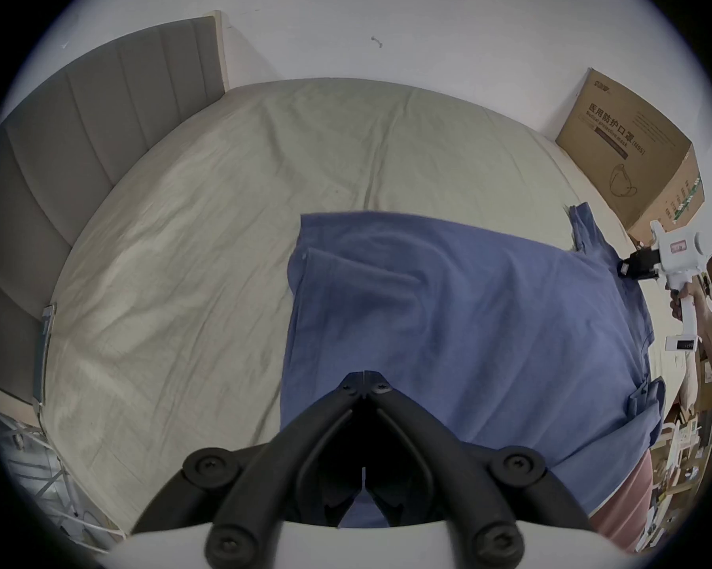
From the lens, point (344, 366) is about 6 in away.
The image puts point (323, 138) at a depth of 12 in.
In the comparison between point (431, 127) and point (404, 334), the closer to the camera is point (404, 334).
A string stretched from point (513, 336) to point (233, 440) would measure 9 in.
Out of point (233, 440) and point (462, 116), closest to the camera is point (233, 440).
The vector from point (404, 334) to point (323, 138) has a length of 13 in.
